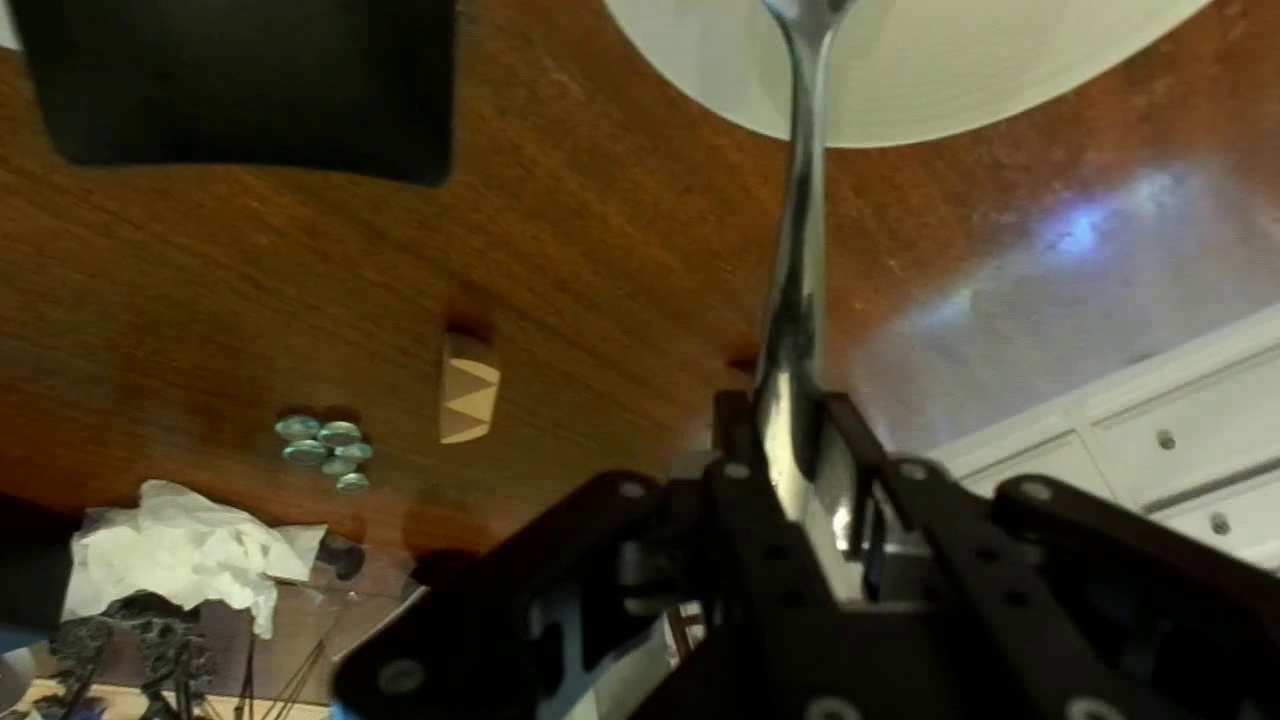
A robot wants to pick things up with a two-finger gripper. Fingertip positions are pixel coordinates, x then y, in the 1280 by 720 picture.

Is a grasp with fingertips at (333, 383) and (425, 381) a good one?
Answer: No

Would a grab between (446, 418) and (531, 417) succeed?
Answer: No

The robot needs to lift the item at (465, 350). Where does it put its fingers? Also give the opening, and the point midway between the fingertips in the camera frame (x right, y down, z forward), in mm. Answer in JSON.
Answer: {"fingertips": [[418, 373], [513, 373]], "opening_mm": 45, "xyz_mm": [-86, 5, 354]}

